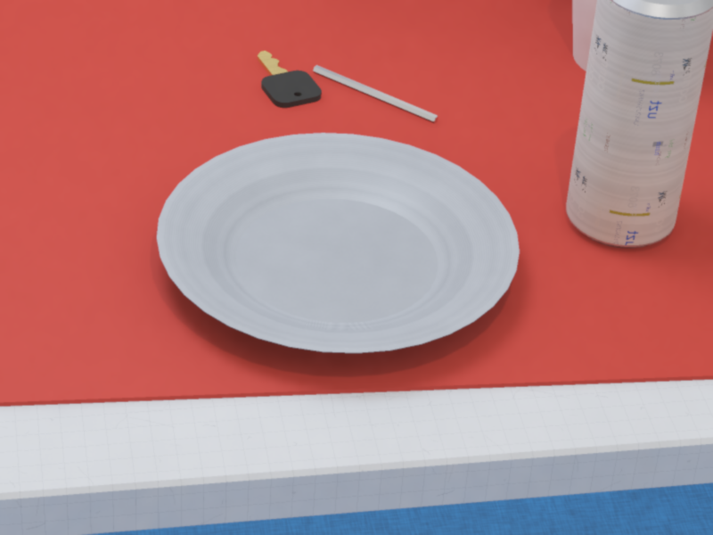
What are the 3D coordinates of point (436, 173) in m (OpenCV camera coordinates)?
(0.039, -0.045, 0.985)

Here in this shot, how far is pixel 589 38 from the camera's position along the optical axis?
3.541 feet

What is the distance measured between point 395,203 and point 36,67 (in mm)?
219

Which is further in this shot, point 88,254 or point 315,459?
point 88,254

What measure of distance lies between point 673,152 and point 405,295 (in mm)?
140

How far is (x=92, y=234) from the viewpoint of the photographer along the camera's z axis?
956mm

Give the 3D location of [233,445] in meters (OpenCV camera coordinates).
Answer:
(-0.052, 0.074, 0.852)

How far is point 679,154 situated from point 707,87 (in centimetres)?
15.7

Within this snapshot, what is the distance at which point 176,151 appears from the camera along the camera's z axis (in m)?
1.014

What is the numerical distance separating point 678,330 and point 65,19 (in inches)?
15.35

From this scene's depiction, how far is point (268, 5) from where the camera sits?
1.130 m

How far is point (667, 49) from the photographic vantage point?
899 mm

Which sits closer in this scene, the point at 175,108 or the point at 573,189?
the point at 573,189

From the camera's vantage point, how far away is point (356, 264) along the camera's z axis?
94.3 centimetres

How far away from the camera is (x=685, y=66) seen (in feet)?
2.980

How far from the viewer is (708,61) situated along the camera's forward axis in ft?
3.642

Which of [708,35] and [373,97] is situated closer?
[708,35]

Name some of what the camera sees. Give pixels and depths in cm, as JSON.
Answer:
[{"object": "key", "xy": [287, 84], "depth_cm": 106.1}]
